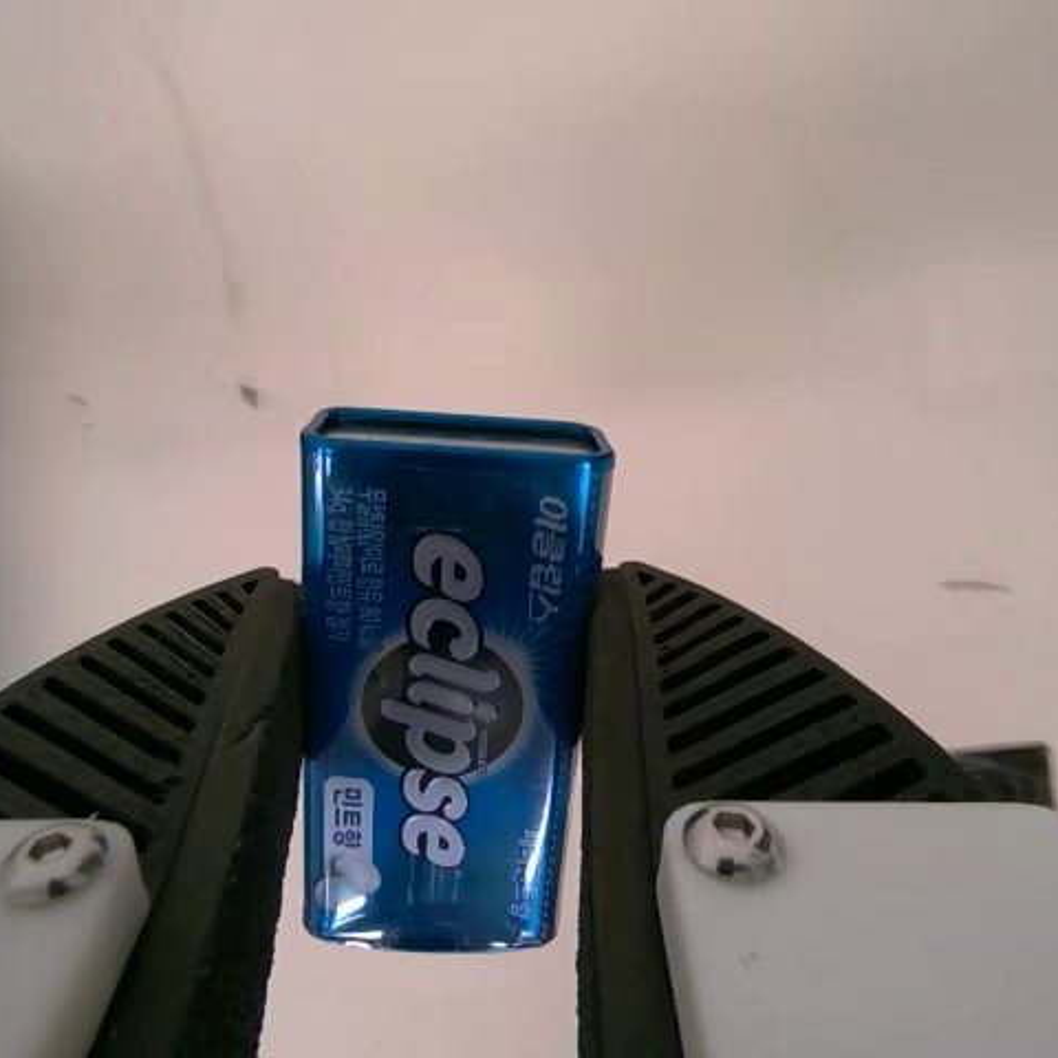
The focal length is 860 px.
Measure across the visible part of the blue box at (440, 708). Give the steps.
Actual size ~ 7.7 cm
Endpoints: (425, 949), (459, 415)
Size in pixels = sqrt((459 - 425)**2 + (949 - 415)**2) = 535 px
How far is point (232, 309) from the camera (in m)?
0.28
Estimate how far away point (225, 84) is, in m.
0.29
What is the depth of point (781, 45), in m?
0.30
